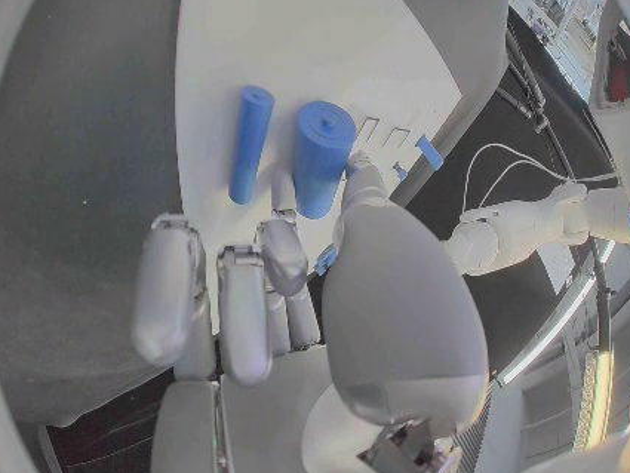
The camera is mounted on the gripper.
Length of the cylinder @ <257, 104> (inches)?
2.0
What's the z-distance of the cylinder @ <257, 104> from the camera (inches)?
2.8
